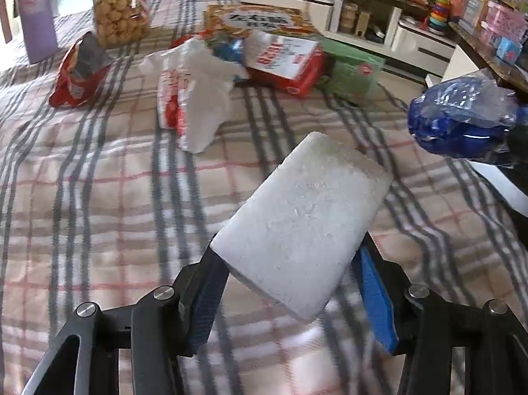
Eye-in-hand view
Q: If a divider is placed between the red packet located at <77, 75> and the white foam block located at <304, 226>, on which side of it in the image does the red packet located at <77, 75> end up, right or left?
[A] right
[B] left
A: [B] left
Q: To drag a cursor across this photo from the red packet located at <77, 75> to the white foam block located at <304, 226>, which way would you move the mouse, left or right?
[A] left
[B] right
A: [B] right
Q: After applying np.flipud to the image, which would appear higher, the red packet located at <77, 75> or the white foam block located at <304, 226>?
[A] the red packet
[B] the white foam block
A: [B] the white foam block
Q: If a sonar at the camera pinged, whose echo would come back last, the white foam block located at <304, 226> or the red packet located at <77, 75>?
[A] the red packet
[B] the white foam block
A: [A] the red packet
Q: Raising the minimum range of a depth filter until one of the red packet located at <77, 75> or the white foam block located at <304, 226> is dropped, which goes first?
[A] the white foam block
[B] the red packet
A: [A] the white foam block
